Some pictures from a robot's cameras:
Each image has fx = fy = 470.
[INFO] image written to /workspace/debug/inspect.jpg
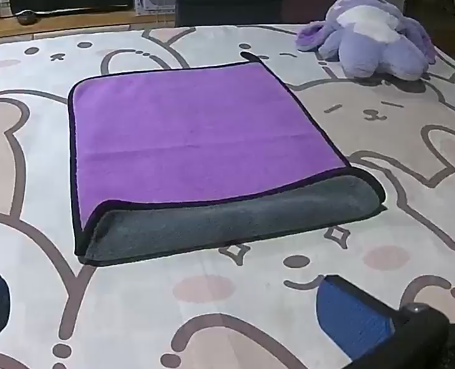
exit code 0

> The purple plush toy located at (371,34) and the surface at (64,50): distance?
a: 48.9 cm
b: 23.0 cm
a
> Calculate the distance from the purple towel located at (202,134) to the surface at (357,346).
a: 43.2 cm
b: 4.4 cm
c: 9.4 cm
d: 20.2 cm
a
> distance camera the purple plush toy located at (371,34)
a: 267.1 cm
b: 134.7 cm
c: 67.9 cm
c
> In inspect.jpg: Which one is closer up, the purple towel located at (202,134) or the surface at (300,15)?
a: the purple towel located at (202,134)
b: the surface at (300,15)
a
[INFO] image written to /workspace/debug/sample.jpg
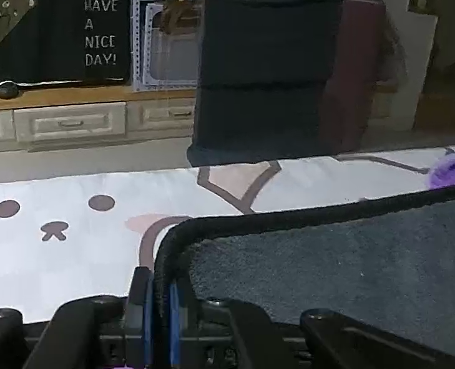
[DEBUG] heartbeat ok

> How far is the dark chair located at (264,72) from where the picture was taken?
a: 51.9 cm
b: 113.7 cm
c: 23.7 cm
b
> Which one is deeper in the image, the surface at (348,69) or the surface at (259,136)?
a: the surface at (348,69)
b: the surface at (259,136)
a
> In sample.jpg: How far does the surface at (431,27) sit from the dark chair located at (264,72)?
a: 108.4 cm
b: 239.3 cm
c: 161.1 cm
c
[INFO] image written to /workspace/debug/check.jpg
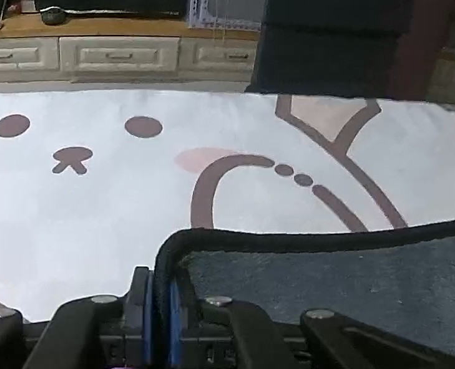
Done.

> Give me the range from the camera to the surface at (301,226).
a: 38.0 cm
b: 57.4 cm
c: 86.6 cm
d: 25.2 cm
d
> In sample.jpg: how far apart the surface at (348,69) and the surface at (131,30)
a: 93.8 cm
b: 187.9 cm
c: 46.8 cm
a
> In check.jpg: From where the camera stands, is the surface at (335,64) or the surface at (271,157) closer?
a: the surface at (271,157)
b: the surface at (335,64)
a
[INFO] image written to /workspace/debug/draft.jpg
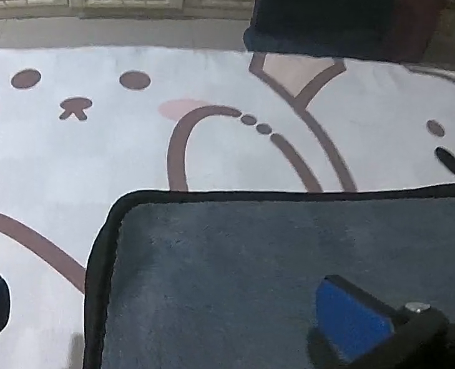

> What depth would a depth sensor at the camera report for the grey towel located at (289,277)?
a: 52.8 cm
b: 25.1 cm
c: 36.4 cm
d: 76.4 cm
b
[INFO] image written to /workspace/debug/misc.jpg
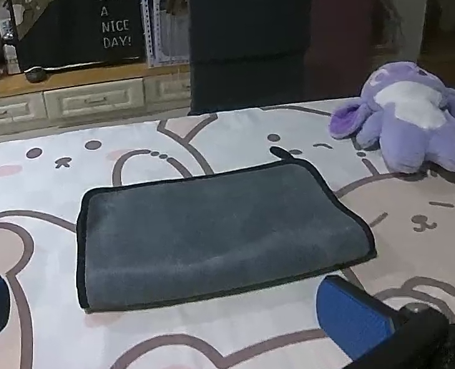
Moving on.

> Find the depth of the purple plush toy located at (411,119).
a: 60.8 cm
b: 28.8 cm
a
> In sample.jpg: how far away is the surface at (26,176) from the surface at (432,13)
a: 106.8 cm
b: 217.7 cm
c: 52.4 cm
b
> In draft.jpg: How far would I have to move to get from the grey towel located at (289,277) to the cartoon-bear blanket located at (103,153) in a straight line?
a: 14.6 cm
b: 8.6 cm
a
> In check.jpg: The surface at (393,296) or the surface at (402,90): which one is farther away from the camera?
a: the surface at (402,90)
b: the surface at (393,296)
a
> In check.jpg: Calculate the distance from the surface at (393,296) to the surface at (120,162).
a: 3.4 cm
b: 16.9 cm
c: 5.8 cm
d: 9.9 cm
b
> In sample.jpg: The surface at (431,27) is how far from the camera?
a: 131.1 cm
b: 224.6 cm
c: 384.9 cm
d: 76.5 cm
b
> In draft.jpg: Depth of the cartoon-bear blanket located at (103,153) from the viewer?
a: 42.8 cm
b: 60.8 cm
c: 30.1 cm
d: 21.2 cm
c
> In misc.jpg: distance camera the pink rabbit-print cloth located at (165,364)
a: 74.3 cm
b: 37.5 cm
b
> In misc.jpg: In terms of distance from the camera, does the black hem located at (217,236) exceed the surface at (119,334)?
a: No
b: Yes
b
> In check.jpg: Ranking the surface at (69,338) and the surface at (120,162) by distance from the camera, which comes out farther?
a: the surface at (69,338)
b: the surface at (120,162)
b
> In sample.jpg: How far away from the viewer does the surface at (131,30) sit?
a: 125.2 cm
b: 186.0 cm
b
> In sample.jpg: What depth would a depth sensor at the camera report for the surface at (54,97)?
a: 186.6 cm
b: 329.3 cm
a
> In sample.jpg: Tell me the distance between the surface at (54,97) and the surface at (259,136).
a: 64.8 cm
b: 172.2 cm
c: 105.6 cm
c
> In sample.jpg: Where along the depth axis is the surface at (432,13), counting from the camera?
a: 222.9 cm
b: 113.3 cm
a
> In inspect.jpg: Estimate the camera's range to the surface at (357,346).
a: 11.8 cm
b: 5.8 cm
a
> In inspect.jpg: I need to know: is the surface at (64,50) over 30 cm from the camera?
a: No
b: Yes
b
